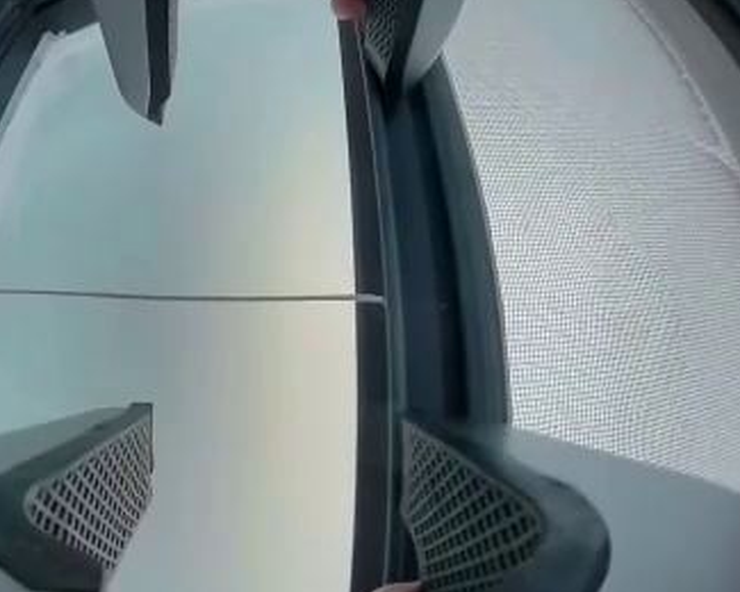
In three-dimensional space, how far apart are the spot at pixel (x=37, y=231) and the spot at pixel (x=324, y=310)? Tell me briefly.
It comes to 264 mm.
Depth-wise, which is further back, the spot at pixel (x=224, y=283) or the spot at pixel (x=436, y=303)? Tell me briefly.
The spot at pixel (x=224, y=283) is farther.
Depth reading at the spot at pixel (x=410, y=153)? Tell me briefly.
Roughly 128 mm from the viewpoint.
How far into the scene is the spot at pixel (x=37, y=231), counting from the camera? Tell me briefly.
About 204 mm from the camera.
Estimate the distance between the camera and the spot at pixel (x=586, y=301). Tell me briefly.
201 mm or so.
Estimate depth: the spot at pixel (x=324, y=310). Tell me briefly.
About 198 mm.
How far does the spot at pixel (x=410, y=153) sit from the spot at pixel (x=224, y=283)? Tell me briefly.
Looks like 137 mm.
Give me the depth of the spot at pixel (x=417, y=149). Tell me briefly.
Roughly 128 mm from the viewpoint.
